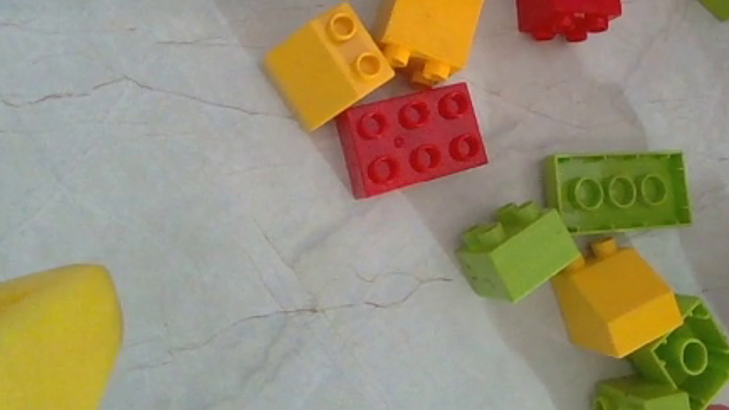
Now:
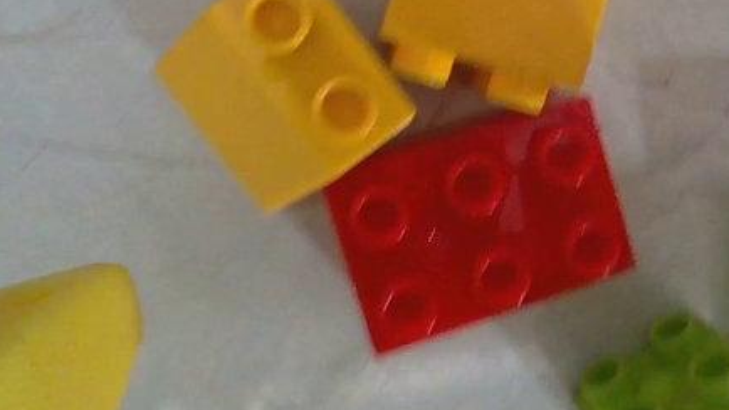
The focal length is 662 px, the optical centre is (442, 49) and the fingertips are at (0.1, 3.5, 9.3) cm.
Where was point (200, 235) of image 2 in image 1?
[268, 151]
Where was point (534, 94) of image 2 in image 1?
[444, 72]
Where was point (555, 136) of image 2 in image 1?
[451, 95]
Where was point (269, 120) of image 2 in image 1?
[333, 71]
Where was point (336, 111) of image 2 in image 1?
[365, 66]
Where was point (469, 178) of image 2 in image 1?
[413, 111]
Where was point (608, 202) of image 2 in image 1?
[475, 128]
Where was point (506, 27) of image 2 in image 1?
[433, 40]
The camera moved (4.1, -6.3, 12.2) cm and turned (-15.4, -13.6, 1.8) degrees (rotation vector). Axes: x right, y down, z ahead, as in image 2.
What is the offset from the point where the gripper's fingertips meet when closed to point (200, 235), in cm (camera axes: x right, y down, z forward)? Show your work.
Same point in image 1: (268, 151)
Lens distortion: small
Corrected for the turn = (268, 151) rotated by (15.4, 13.6, -1.8) degrees = (431, -26)
Shift in y = -26 - 235 = -261 px
Pixels from centre = -26 - 49 = -75 px
Depth = (focal length * move down - pixels from centre * move ahead) / shift = (662 * (-6.3) - (-75) * 12.2) / (-261) = (-4170.6 - (-915)) / (-261) = -3255.6 / (-261) = 12.5 cm
Right of the camera = (x - centre x) * depth / focal length = (200 - 442) * 12.5 / 662 = -4.6 cm
Down from the camera = (y - centre y) * depth / focal length = (235 - 49) * 12.5 / 662 = 3.5 cm
From the fingertips = (right, down, depth) - fingertips = (-4.6, 3.5, 12.5) - (0.1, 3.5, 9.3) = (-4.7, 0.0, 3.2) cm
Between the fingers? no
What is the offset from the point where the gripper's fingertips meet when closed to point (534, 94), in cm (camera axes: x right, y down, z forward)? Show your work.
Same point in image 1: (444, 72)
Lens distortion: small
Corrected for the turn = (444, 72) rotated by (15.4, 13.6, -1.8) degrees = (605, -114)
Shift in y = -114 - 94 = -208 px
Pixels from centre = -114 - 49 = -163 px
Depth = (focal length * move down - pixels from centre * move ahead) / shift = (662 * (-6.3) - (-163) * 12.2) / (-208) = (-4170.6 - (-1988.6)) / (-208) = -2182 / (-208) = 10.5 cm
Right of the camera = (x - centre x) * depth / focal length = (534 - 442) * 10.5 / 662 = 1.5 cm
Down from the camera = (y - centre y) * depth / focal length = (94 - 49) * 10.5 / 662 = 0.7 cm
From the fingertips = (right, down, depth) - fingertips = (1.5, 0.7, 10.5) - (0.1, 3.5, 9.3) = (1.4, -2.8, 1.2) cm
Between the fingers? no
